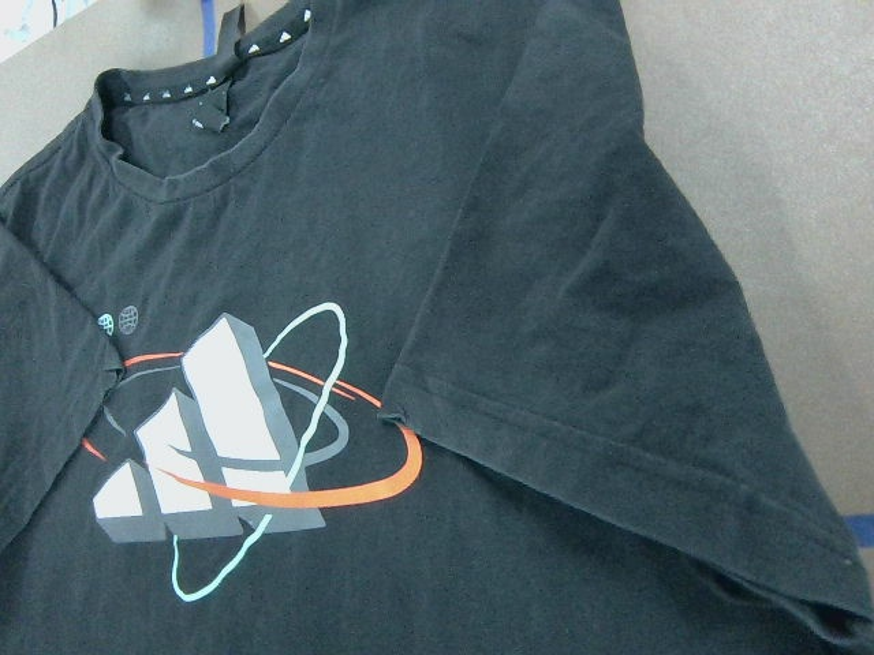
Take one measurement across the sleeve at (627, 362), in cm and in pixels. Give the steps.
True size ≈ 12.5 cm
Opposite edges: (440, 444), (747, 310)
Size in pixels = √((747 − 440)² + (444 − 310)²) = 335 px
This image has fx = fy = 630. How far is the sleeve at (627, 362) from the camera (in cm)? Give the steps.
Depth = focal length × true size ÷ size in pixels = 630 × 12.5 ÷ 335 = 23.5 cm
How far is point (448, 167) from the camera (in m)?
0.293
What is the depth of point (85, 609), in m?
0.348
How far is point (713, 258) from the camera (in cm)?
21.5
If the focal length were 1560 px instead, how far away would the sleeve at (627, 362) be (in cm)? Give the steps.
Depth = focal length × true size ÷ size in pixels = 1560 × 12.5 ÷ 335 = 58.2 cm
